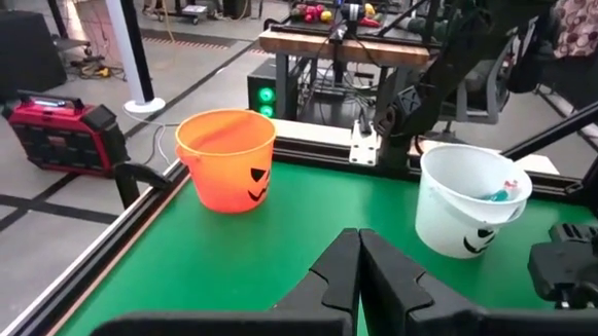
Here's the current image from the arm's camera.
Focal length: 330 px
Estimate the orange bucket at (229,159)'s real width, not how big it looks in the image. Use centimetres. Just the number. 12.4
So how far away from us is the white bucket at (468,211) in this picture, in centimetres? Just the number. 40.9
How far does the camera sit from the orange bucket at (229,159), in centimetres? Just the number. 44.1
